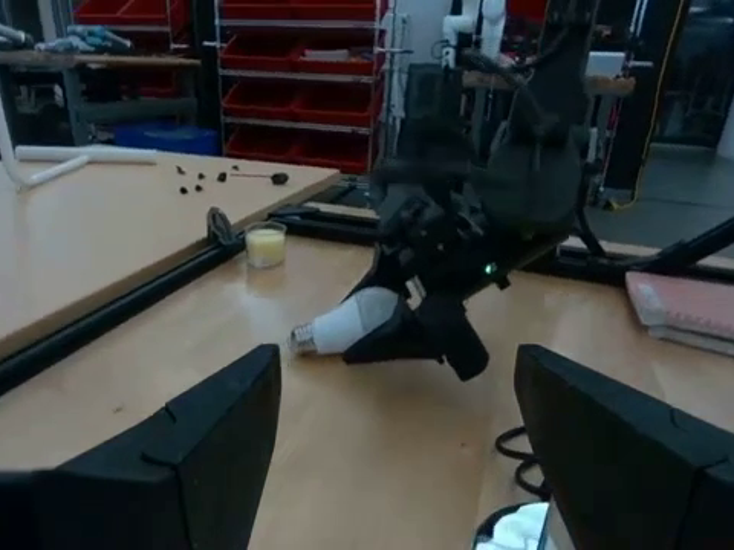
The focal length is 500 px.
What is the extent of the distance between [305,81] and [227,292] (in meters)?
2.865

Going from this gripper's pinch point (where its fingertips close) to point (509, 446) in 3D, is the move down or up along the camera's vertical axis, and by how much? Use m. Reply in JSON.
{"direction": "down", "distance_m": 0.099}

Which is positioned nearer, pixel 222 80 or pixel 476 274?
pixel 476 274

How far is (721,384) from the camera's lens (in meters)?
0.433

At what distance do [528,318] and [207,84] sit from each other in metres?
3.371

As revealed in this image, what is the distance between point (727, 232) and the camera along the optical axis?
557 mm

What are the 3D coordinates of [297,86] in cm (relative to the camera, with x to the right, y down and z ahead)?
(-44.8, -120.6, 315.0)

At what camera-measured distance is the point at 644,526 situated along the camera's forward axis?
6.8 centimetres

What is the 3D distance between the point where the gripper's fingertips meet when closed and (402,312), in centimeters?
28.7

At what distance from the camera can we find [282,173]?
1015mm

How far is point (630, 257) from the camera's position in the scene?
64.0 cm

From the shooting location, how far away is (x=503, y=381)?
0.416m

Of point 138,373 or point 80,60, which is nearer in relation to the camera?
point 138,373

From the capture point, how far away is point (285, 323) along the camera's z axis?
19.11 inches

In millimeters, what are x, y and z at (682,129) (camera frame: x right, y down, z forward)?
(2789, -1292, 4434)

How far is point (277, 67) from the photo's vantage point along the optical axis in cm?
303.3

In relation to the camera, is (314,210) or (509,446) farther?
(314,210)

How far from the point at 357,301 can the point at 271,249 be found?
21.8cm

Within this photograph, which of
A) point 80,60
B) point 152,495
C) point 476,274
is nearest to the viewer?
point 152,495

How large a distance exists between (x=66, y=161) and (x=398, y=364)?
98.8 centimetres

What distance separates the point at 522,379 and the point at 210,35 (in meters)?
3.696

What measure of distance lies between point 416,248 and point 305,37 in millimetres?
2994

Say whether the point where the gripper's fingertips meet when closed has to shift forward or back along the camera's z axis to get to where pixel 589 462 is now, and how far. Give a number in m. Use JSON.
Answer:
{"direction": "back", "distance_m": 0.030}

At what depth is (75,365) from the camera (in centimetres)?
40.1

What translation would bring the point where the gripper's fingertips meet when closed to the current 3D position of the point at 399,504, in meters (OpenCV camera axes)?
(0.013, 0.118, 0.184)

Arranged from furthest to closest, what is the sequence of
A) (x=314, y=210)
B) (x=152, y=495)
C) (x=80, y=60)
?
1. (x=80, y=60)
2. (x=314, y=210)
3. (x=152, y=495)

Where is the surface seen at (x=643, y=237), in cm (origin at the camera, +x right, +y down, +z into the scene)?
(146.0, -19.9, 265.6)
